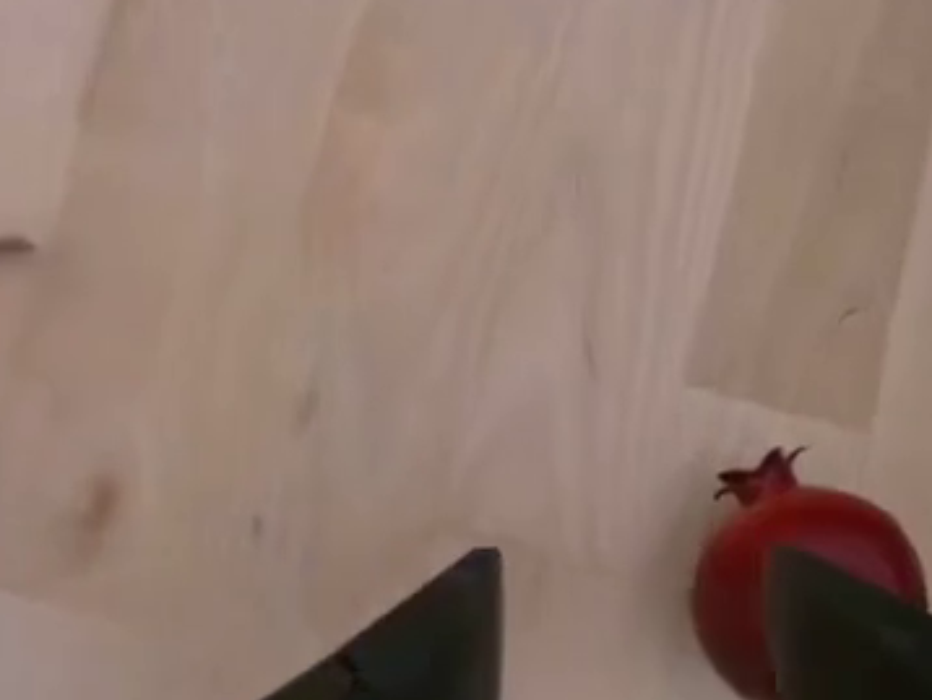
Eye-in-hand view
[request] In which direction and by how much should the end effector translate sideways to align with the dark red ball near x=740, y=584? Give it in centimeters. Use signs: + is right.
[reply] 3
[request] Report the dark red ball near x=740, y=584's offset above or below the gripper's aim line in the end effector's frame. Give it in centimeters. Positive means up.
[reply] -3
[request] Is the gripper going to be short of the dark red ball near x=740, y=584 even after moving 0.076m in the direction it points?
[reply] no
